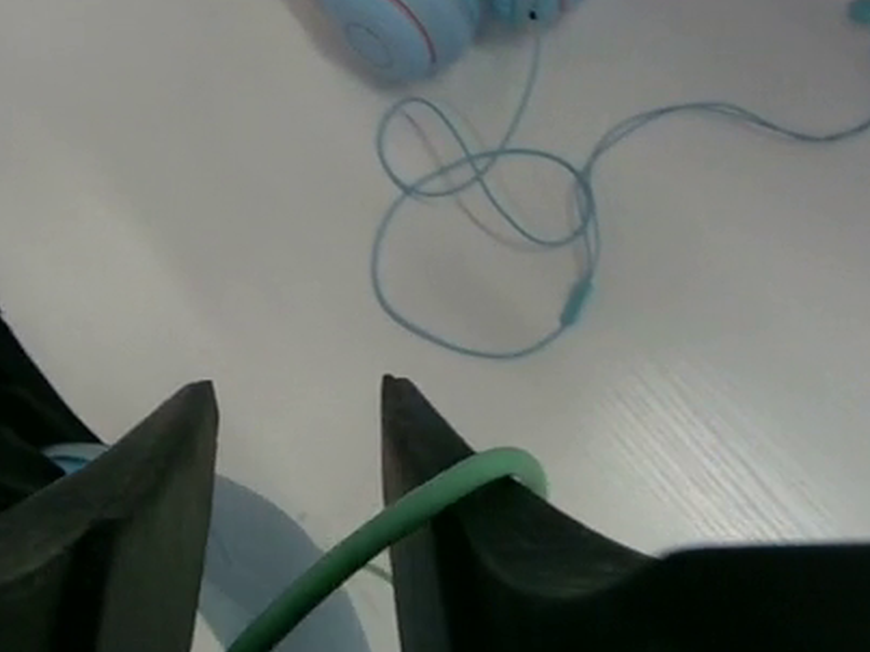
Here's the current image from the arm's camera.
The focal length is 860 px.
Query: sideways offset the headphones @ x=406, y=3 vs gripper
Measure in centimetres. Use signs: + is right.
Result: +4.8
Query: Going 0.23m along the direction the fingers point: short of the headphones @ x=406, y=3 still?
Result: yes
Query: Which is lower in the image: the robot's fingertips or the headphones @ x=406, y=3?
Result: the robot's fingertips
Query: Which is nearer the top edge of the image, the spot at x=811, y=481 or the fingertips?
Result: the fingertips
